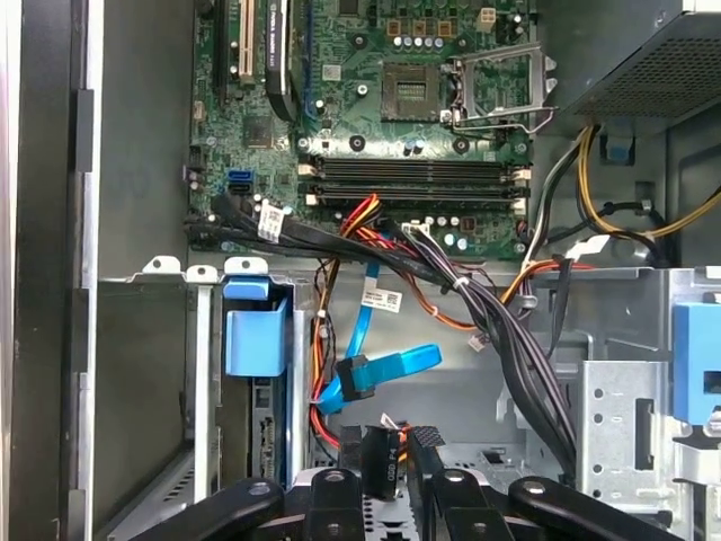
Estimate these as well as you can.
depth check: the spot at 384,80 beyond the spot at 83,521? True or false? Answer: True
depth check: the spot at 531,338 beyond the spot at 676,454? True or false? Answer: True
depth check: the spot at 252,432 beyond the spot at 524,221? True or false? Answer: False
